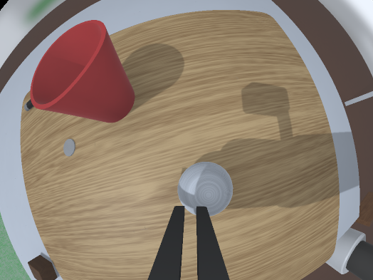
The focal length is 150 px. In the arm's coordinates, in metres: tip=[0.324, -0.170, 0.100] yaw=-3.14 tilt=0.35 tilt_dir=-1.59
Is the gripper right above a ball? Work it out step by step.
Ball: at (205, 187)
Going straight down, the gripper lands at: (190, 205)
Error right in the image ≈ 0.009 m
Error up in the image ≈ 0.014 m
Image right, in the arm's axes = (cos(yaw), sin(yaw)) = (cos(-3.14), sin(-3.14)) = (-1.000, -0.002)
Image up, in the arm's axes = (-sin(yaw), cos(yaw)) = (0.002, -1.000)
Move = error right * image right + error up * image up = 0.009 * (-1.000, -0.002) + 0.014 * (0.002, -1.000) = (-0.009, -0.014) m
New position = tip + move = (0.324, -0.170) + (-0.009, -0.014) = (0.315, -0.184) m
Length of the move = sqrt((-0.009)^2 + (-0.014)^2) = 0.017 m
Lined up (within 0.02 m)? 0.017 < 0.02, so yes
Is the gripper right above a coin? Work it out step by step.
Coin: at (69, 147)
Going straight down, the gripper lands at: (190, 205)
Error right in the image ≈ -0.142 m
Error up in the image ≈ 0.043 m
Image right, in the arm's axes = (cos(yaw), sin(yaw)) = (cos(-3.14), sin(-3.14)) = (-1.000, -0.002)
Image up, in the arm's axes = (-sin(yaw), cos(yaw)) = (0.002, -1.000)
Move = error right * image right + error up * image up = -0.142 * (-1.000, -0.002) + 0.043 * (0.002, -1.000) = (0.142, -0.043) m
New position = tip + move = (0.324, -0.170) + (0.142, -0.043) = (0.466, -0.213) m
Length of the move = sqrt(0.142^2 + (-0.043)^2) = 0.148 m
Lined up (within 0.02 m)? 0.148 >= 0.02, so no
